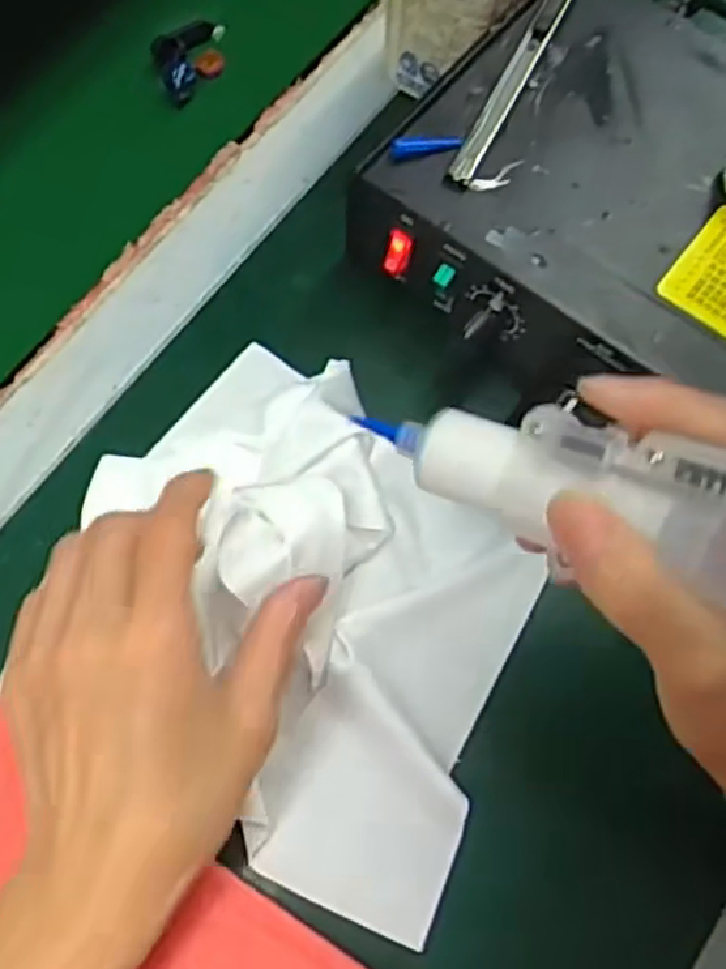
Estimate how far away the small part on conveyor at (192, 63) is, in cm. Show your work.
Opposite edges: (185, 23), (185, 106)
Real size ≈ 4.0 cm
Apparent size = 106 − 23 = 83 px
Focal length ≈ 910 px
Distance = focal length × real size / apparent size = 910 × 4.0 / 83 = 43.9 cm
